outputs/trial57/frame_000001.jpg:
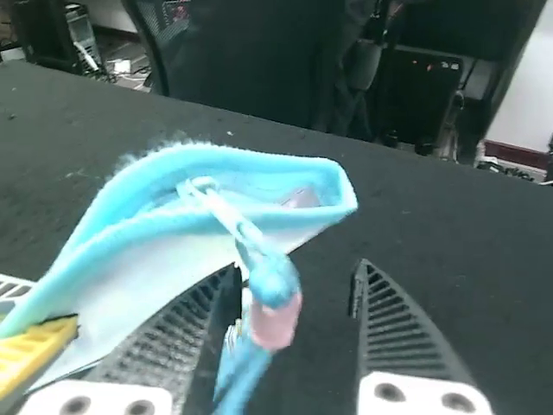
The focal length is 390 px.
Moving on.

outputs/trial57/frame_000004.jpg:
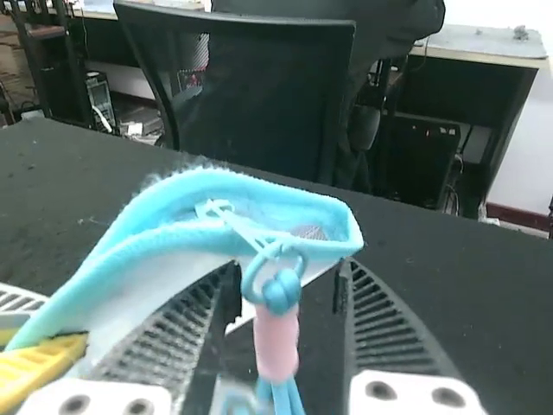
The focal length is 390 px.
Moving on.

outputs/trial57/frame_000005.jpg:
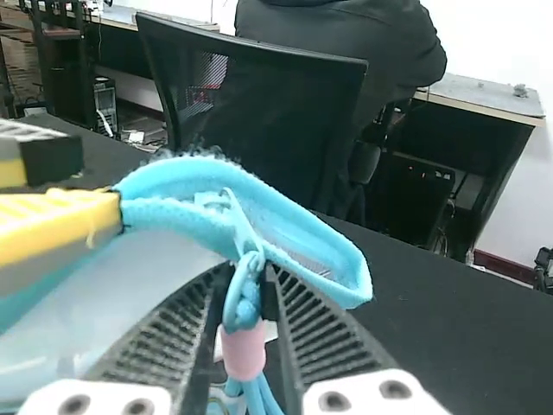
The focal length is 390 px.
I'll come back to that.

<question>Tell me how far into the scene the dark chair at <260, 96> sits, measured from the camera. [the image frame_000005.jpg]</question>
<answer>About 68.5 cm from the camera.</answer>
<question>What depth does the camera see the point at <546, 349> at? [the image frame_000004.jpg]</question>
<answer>29.2 cm, roughly.</answer>
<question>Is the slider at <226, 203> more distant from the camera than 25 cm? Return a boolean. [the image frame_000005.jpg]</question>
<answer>False</answer>
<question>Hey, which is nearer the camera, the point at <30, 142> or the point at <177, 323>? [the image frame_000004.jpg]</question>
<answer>The point at <177, 323> is nearer.</answer>
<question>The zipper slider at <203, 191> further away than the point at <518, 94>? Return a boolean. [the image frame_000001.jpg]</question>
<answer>False</answer>
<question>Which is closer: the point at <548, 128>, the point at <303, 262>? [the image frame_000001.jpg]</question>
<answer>Closer: the point at <303, 262></answer>
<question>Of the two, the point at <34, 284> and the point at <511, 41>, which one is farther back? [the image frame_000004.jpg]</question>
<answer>Looks like the point at <511, 41>.</answer>
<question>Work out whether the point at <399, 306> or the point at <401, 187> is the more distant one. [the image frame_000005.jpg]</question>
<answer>I'd go with the point at <401, 187>.</answer>
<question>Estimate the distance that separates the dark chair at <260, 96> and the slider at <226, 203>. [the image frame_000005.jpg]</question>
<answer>My estimate is 58.1 cm.</answer>
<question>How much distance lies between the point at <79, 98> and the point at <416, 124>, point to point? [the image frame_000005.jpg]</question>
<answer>It comes to 148.1 cm.</answer>
